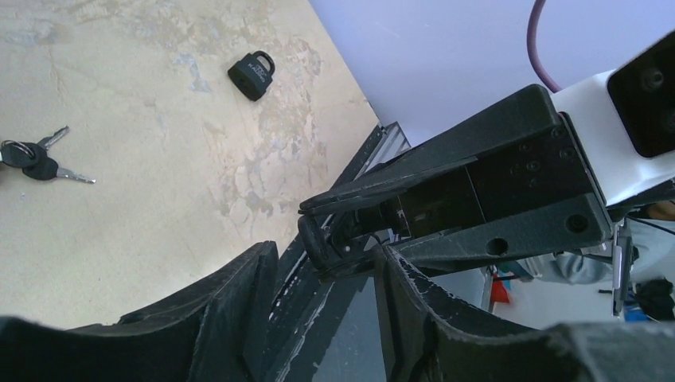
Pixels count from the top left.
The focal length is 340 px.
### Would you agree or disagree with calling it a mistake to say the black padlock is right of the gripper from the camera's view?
agree

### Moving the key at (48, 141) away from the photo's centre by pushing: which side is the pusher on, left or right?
right

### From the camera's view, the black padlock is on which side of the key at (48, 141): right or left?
right

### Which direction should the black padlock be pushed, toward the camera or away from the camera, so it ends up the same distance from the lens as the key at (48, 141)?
toward the camera

